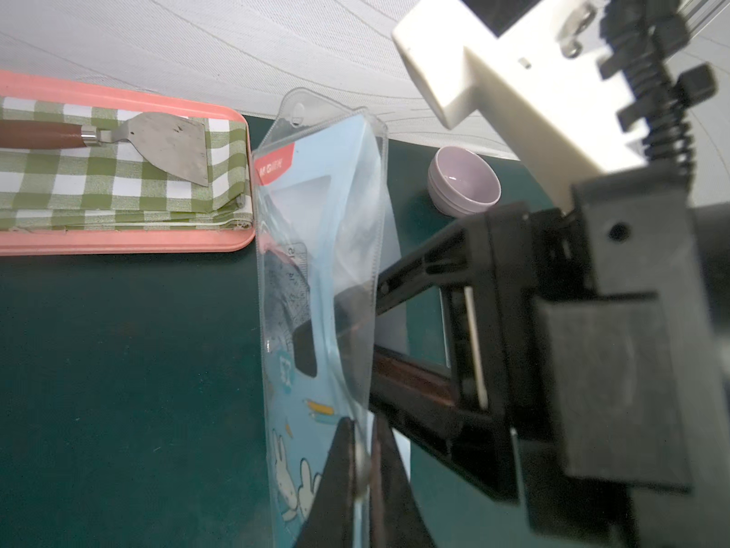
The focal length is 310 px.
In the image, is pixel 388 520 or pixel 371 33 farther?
pixel 371 33

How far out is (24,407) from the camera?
0.220 meters

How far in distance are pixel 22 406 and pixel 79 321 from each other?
0.064 meters

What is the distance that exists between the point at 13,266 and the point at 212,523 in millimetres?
260

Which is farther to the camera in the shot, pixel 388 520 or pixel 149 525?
pixel 149 525

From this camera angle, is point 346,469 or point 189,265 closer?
point 346,469

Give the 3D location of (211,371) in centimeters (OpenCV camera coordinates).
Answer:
(-13.8, 8.1, 27.4)

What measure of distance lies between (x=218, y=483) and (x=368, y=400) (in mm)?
219

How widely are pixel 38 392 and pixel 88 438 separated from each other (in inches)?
1.98

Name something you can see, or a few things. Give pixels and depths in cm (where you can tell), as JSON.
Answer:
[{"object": "scraper", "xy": [172, 146], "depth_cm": 34.0}, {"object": "ruler set pouch", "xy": [318, 213]}, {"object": "bowl", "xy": [466, 186]}, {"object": "tray", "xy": [90, 247], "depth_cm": 27.7}]

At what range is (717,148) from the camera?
477 mm

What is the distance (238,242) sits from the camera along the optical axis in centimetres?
33.2

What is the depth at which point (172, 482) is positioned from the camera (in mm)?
232

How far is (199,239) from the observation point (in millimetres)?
320

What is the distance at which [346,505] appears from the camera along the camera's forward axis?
0.065 metres

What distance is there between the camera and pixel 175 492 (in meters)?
0.230

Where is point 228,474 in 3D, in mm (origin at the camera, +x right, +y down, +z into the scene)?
(-109, 149, 246)

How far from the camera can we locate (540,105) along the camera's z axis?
0.080 meters
